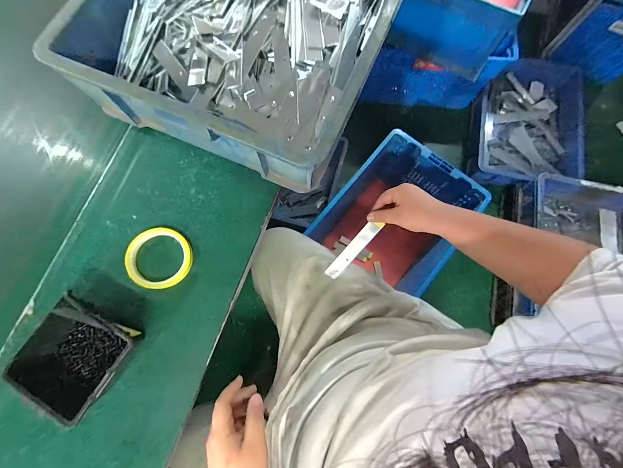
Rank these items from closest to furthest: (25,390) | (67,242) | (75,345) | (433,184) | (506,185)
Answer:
(25,390)
(75,345)
(67,242)
(433,184)
(506,185)

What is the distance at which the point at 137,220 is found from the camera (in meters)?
0.46

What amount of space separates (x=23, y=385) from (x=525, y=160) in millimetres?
1675

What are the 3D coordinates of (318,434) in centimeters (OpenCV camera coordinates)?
(0.9, 25.8, 36.1)

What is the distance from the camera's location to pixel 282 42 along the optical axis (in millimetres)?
445

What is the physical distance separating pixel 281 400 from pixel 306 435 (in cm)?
11.3

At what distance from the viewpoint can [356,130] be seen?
141.7 centimetres

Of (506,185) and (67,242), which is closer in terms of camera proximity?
(67,242)

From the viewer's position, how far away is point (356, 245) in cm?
52.9

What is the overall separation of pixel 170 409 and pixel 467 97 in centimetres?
158.1

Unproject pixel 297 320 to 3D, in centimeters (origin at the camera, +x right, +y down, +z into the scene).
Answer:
(-2.8, 17.0, 55.3)

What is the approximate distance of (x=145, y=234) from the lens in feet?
1.43

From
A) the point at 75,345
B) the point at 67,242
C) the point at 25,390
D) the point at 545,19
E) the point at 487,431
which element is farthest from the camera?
the point at 545,19

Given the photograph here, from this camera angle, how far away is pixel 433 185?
1035mm

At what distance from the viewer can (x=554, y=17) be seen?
140.2 centimetres

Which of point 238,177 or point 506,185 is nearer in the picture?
point 238,177

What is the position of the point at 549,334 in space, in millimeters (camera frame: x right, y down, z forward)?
(258, 109, 304)

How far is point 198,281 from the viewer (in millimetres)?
433

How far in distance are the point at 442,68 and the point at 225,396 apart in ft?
4.27

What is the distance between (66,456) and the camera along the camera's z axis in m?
0.38

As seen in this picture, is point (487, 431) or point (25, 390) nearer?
point (487, 431)

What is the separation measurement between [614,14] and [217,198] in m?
1.89

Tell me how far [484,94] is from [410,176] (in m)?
0.63
